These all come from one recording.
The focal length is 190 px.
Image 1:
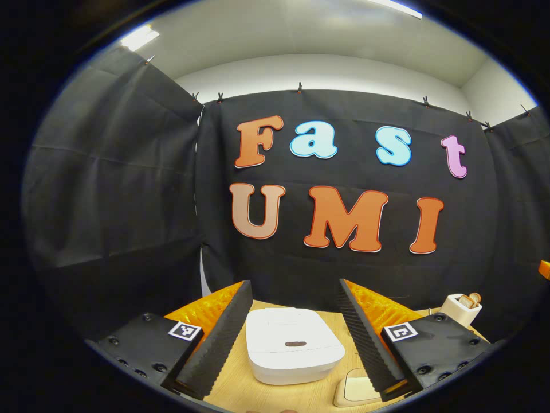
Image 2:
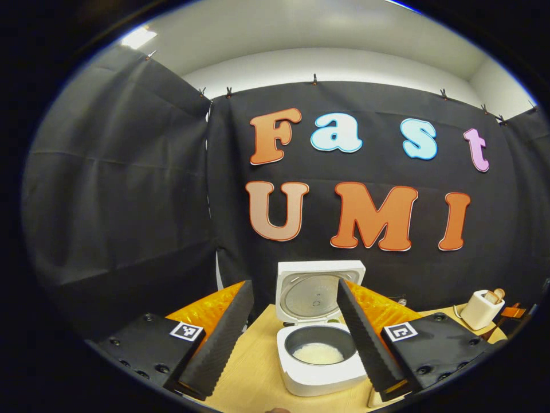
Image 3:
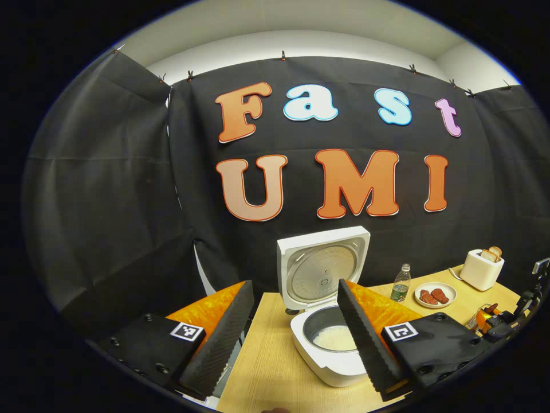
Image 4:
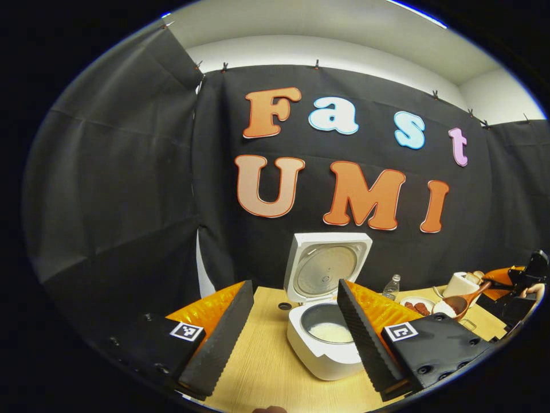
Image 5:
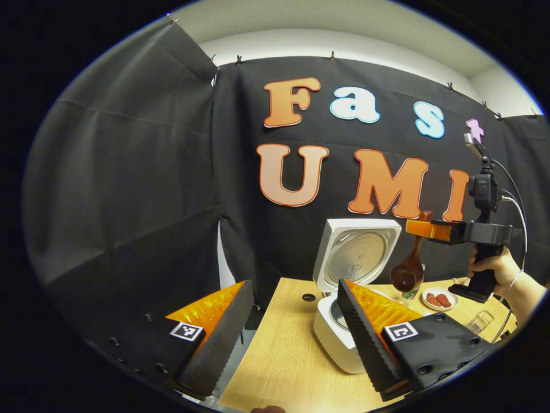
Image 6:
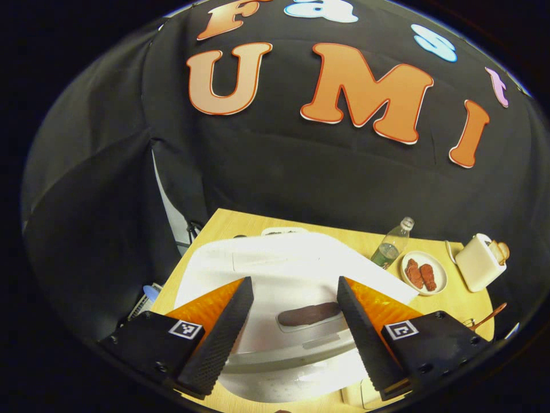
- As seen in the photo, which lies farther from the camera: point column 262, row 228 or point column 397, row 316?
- point column 262, row 228
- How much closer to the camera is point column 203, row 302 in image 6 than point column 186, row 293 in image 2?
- 0.613 m
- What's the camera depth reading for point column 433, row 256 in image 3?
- about 0.634 m
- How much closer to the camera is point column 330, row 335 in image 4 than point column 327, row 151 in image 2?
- 0.351 m
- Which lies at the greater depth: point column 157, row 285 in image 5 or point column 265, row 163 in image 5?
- point column 265, row 163 in image 5
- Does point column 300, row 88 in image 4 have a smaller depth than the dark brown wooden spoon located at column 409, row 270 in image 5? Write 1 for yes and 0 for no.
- 0
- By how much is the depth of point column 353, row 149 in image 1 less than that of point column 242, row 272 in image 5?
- 0.212 m
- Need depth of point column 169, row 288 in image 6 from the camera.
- about 0.374 m
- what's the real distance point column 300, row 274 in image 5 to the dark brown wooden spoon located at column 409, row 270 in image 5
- about 0.672 m
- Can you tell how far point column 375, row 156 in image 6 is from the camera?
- about 0.458 m
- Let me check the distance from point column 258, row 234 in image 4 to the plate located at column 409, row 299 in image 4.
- about 0.826 m
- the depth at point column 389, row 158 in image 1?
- about 0.700 m
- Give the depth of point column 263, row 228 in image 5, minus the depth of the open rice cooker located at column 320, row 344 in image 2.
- 0.507 m
